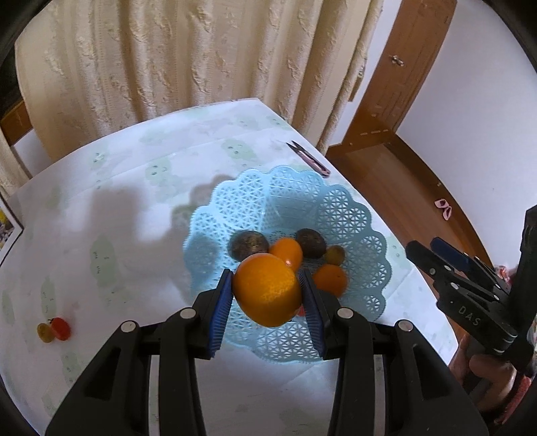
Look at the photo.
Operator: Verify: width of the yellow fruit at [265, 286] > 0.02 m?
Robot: yes
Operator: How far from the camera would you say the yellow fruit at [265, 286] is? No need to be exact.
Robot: The yellow fruit at [265, 286] has a depth from the camera of 0.10 m.
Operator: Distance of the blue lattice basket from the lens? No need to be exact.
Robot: The camera is separated from the blue lattice basket by 0.26 m.
